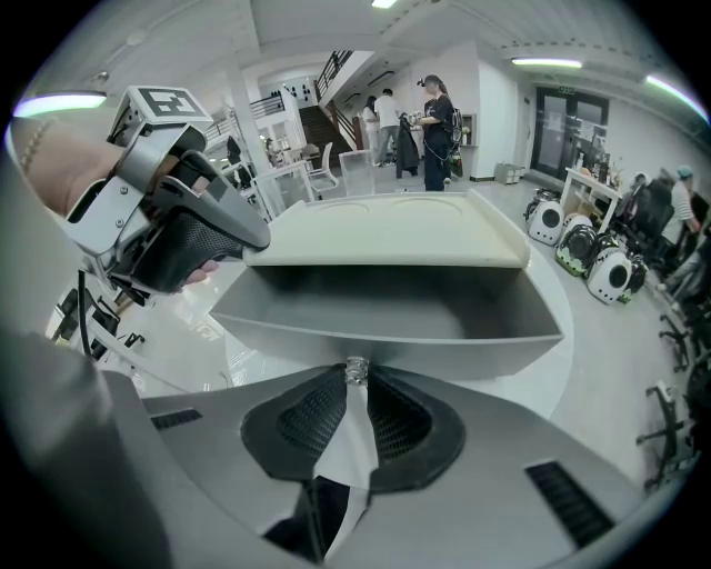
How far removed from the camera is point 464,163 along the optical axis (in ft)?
8.262

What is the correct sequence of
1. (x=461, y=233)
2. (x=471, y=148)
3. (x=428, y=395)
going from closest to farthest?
(x=428, y=395), (x=461, y=233), (x=471, y=148)

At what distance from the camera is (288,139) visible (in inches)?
131.65

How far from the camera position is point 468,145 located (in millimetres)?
2235

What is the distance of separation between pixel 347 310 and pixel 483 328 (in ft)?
0.405

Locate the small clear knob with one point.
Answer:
(357, 370)

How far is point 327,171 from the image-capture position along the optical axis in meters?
1.810

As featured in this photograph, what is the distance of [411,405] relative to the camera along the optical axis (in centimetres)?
6.3

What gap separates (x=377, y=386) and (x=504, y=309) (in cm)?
13.1

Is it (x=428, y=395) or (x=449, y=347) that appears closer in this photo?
(x=428, y=395)

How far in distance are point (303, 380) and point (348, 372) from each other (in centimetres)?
3.3

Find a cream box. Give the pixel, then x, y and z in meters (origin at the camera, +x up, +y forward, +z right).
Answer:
(389, 236), at (0.038, 0.132, 0.025)

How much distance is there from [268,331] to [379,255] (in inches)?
3.80

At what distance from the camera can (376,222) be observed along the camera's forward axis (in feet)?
0.502

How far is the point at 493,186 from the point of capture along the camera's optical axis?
2.450 metres

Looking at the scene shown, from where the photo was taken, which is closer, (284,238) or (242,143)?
(284,238)

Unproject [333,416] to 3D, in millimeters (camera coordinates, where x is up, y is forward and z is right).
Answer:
(-85, 90, -16)

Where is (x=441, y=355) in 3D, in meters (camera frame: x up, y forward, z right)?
(-0.045, 0.094, 0.052)

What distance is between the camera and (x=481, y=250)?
0.103 meters
